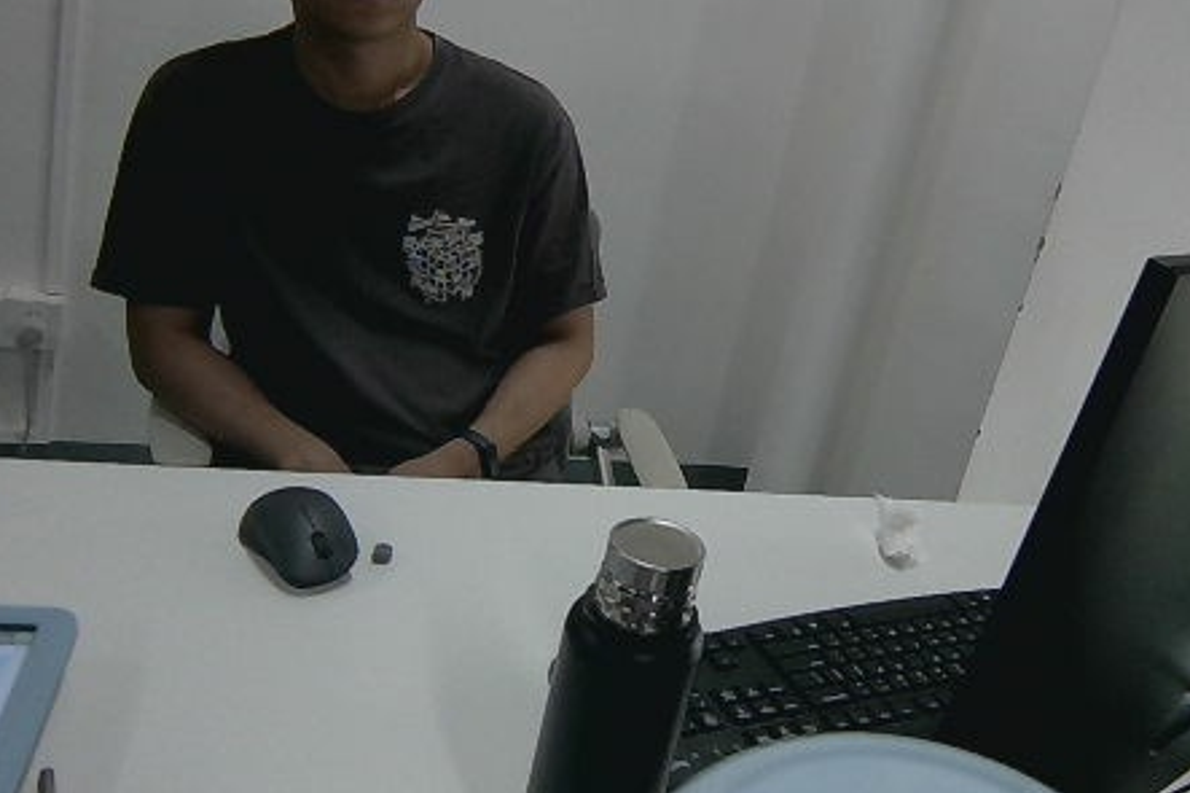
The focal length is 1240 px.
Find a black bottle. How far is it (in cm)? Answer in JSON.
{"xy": [629, 633], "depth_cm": 59.7}
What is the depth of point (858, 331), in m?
2.23
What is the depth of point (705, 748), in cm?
78.9
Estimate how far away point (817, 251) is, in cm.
218.2
